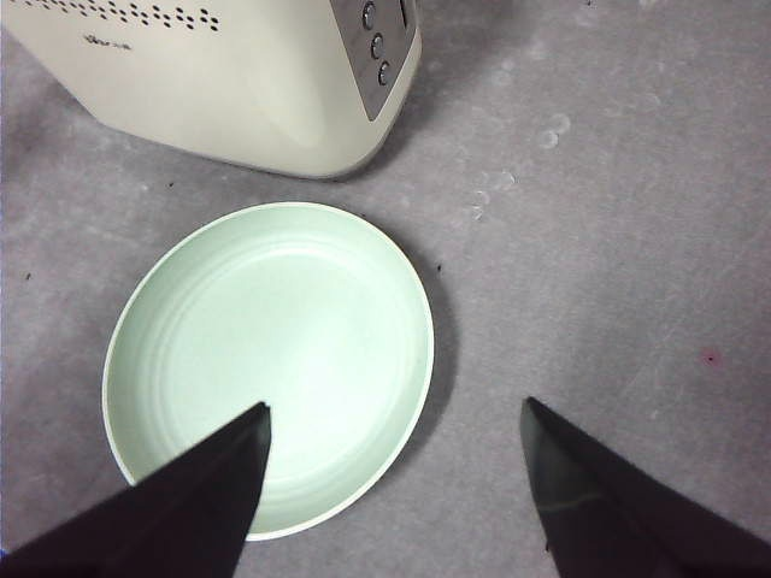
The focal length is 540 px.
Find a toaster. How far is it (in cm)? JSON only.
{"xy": [290, 87], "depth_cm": 28.8}
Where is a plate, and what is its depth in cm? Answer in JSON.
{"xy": [287, 306], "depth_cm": 35.0}
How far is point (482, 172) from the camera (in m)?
0.370
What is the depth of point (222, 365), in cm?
34.0
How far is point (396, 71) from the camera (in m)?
0.352
